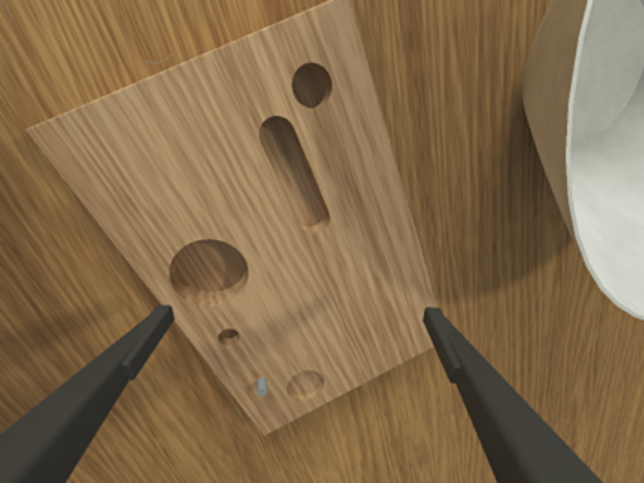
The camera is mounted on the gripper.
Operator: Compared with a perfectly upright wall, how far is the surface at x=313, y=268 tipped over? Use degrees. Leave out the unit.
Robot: 90
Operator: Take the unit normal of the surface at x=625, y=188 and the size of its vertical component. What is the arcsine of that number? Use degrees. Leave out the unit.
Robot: 40
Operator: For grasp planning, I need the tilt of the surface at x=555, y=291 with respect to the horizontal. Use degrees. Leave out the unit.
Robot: 0
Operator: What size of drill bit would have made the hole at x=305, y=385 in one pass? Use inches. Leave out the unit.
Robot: 1
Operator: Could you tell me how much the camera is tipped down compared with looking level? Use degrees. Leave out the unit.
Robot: 65
